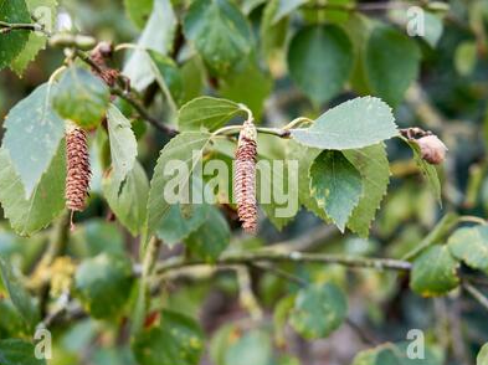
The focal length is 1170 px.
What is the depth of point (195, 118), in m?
0.413
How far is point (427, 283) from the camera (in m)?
0.481
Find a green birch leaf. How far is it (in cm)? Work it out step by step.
Pixel: (32, 137)
Edges: (25, 198), (41, 85)
Apparent size = √((41 - 25)² + (198 - 85)²) = 114 px
Actual size ≈ 3.4 cm
Distance from the camera = focal length · actual size / apparent size = 1170 · 3.4 / 114 = 34.9 cm
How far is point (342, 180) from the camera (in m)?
0.382
